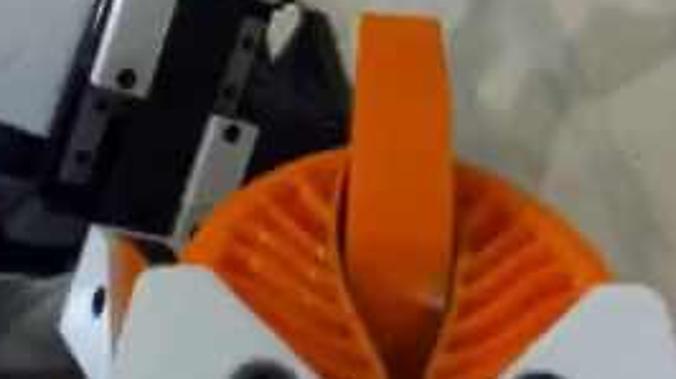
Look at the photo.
At what distance from the camera does the surface at [329, 174] appear in inches? Tell me briefly.
Answer: About 7.2 inches from the camera.
What's the camera depth reading for the wedge at [402, 174] in inches? Tell me briefly.
Answer: Looks like 6.9 inches.
Is the surface at [255, 377] located more distant from the camera compared to the surface at [440, 16]?
Answer: no
From this vantage point, how far off is the surface at [138, 3] in inches? Tell me briefly.
Answer: 12.2 inches.
Calculate the distance from the surface at [171, 87] to the wedge at [402, 174]. In inches, please. Tell me briefly.
Answer: Around 6.5 inches.
Which lies at a shorter distance from the camera: the surface at [171, 87] or the surface at [425, 250]? Answer in a sentence.
Answer: The surface at [425, 250] is the nearer one.
